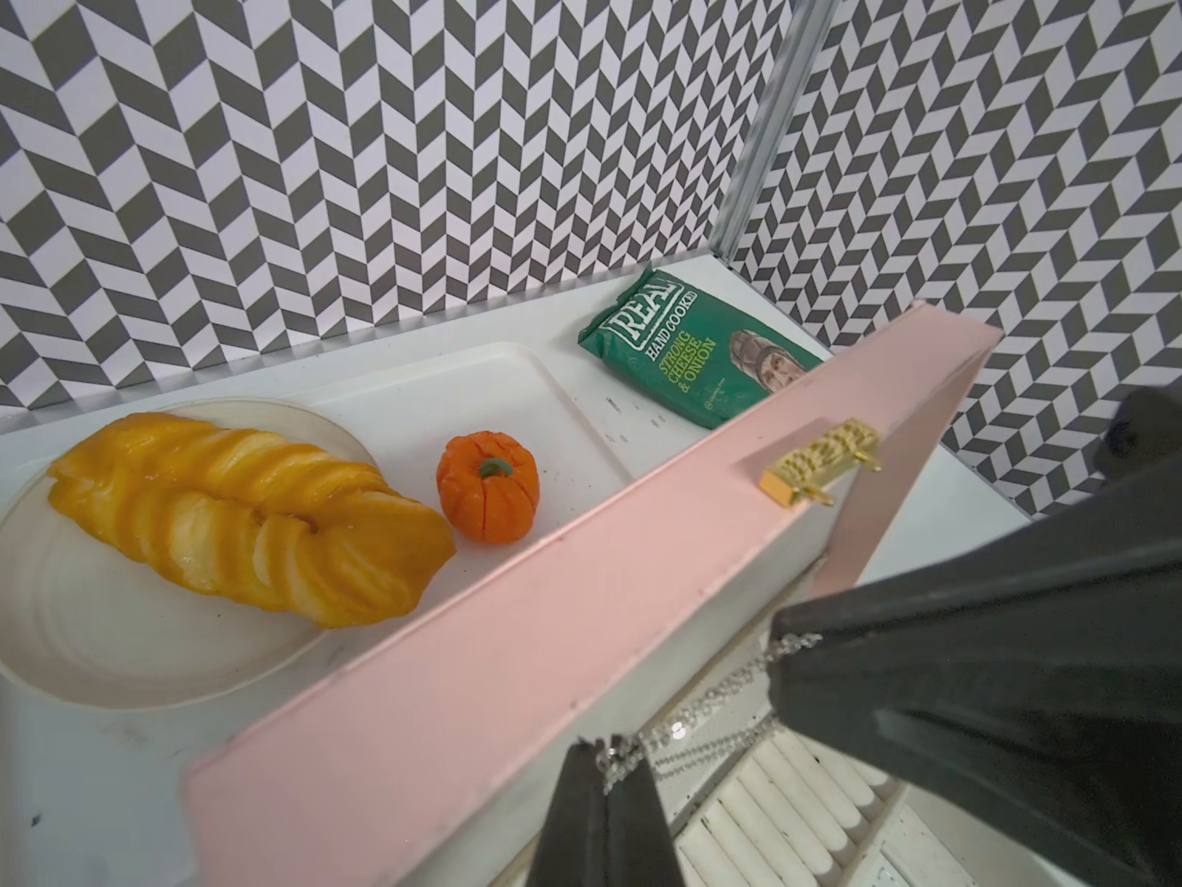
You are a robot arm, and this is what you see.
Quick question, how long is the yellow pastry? The physical length of the yellow pastry comes to roughly 0.236 m.
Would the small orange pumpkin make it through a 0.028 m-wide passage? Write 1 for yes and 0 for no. 0
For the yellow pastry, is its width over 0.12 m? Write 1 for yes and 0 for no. 0
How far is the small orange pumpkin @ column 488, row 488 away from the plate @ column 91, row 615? The vector from the small orange pumpkin to the plate has a length of 0.232 m.
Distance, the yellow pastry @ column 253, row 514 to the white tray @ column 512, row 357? Between the yellow pastry and the white tray, the distance is 0.271 m.
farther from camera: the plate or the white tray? Between the plate and the white tray, the more distant from the lens is the white tray.
